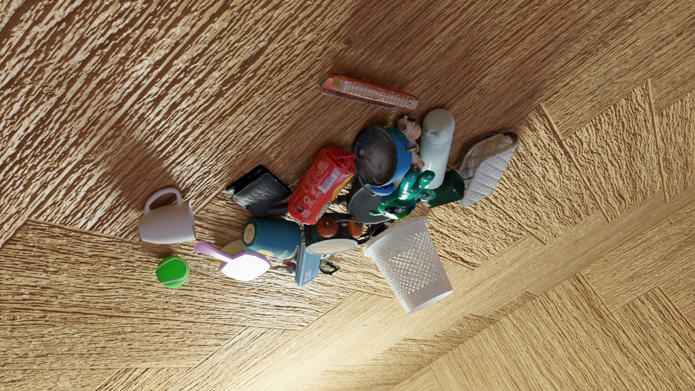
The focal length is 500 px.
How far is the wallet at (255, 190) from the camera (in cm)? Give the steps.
Edges: (239, 205), (278, 178)
Real size across the line of sight: about 9.2 cm
Size in pixels = sqrt((278 - 239)^2 + (205 - 178)^2) = 47 px
Depth = focal length * real size / size in pixels = 500 * 9.2 / 47 = 97.9 cm
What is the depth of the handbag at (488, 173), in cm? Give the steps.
Edges: (502, 131), (462, 207)
Real size across the line of sight: about 21.1 cm
Size in pixels = sqrt((502 - 462)^2 + (207 - 131)^2) = 86 px
Depth = focal length * real size / size in pixels = 500 * 21.1 / 86 = 122.7 cm
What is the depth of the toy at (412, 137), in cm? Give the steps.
Edges: (403, 116), (423, 167)
Real size across the line of sight: about 11.1 cm
Size in pixels = sqrt((423 - 403)^2 + (167 - 116)^2) = 55 px
Depth = focal length * real size / size in pixels = 500 * 11.1 / 55 = 100.9 cm
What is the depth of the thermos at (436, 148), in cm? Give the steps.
Edges: (443, 108), (426, 188)
Real size across the line of sight: about 17.5 cm
Size in pixels = sqrt((443 - 426)^2 + (188 - 108)^2) = 82 px
Depth = focal length * real size / size in pixels = 500 * 17.5 / 82 = 106.7 cm
